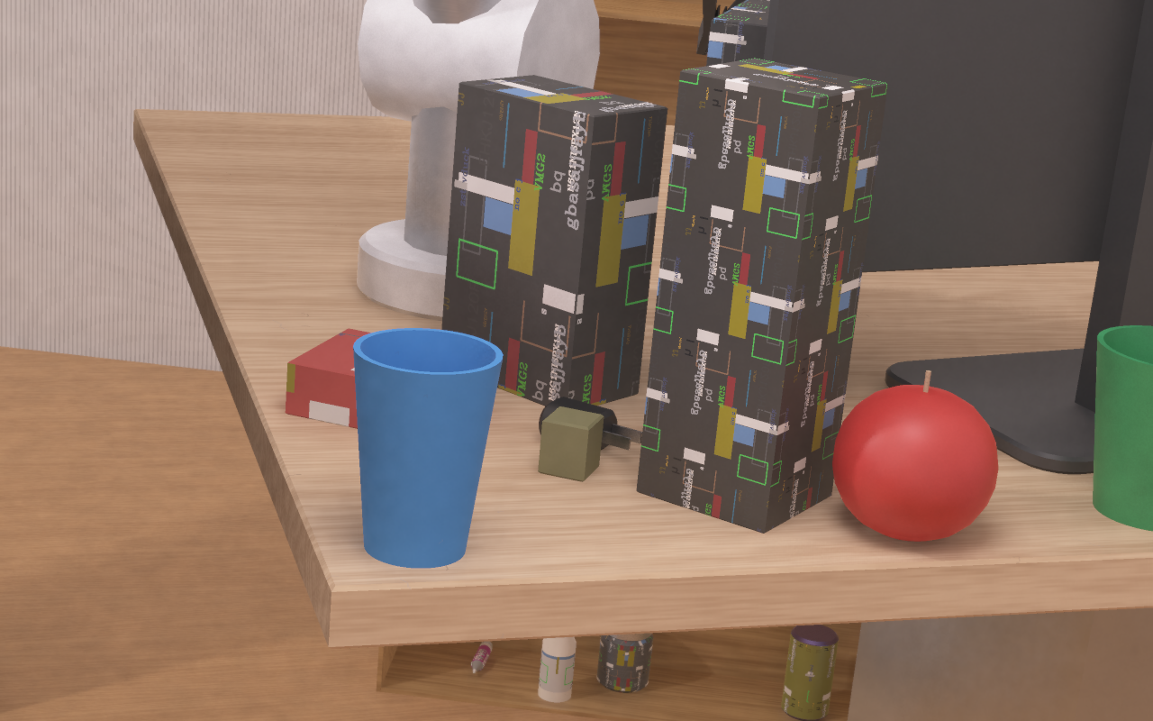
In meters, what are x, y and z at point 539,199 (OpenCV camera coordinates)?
(-0.020, -0.087, 1.068)

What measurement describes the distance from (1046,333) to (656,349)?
0.464 m

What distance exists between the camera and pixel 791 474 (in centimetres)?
95.2

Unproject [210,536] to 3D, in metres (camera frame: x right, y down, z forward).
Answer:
(-0.589, 0.283, 3.177)

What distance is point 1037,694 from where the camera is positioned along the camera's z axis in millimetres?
2144

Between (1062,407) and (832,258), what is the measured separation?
0.900 feet

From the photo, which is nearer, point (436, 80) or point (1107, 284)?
point (1107, 284)

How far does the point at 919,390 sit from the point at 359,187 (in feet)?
2.352

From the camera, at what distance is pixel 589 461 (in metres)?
0.989

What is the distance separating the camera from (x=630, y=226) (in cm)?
107.9

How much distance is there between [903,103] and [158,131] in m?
0.844

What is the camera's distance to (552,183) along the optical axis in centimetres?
105.9

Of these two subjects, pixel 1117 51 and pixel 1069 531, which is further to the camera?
pixel 1117 51

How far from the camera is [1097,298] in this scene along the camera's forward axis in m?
1.130

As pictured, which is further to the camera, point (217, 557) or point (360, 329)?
point (217, 557)

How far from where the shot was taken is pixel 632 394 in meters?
1.122

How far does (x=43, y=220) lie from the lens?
12.799 ft
